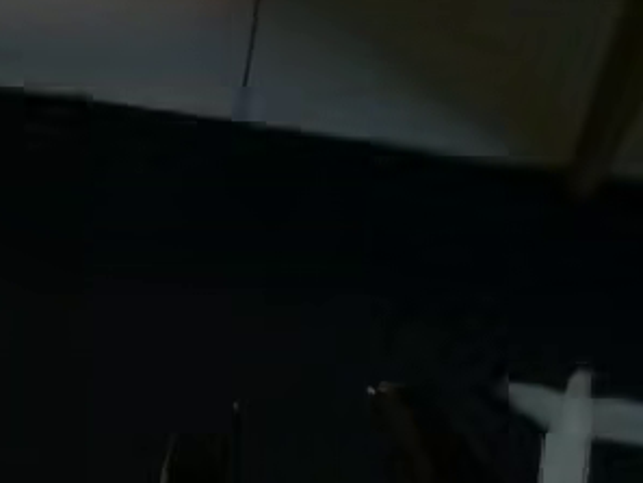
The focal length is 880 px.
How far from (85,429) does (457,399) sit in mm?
234

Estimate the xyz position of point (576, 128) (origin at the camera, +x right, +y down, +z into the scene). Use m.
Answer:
(0.174, -0.077, 0.624)

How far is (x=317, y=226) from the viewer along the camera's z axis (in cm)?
58.7

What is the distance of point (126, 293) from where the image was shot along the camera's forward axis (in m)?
0.561

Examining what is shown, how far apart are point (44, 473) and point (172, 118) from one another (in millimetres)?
250

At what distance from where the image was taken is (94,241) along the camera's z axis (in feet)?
1.868

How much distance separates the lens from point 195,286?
0.566 meters

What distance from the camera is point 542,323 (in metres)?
0.579

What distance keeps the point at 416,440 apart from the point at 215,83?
1.776ft

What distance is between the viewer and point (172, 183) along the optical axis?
587 mm

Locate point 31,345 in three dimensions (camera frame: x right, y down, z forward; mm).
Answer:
(-186, 67, 547)

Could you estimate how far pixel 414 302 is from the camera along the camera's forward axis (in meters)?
0.576

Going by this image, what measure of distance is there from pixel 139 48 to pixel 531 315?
1.062 feet

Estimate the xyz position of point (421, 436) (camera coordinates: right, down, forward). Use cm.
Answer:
(1.1, 2.1, 9.7)

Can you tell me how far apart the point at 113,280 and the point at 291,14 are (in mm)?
233

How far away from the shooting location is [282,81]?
619 mm

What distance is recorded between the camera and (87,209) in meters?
0.575

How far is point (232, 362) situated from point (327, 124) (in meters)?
0.179
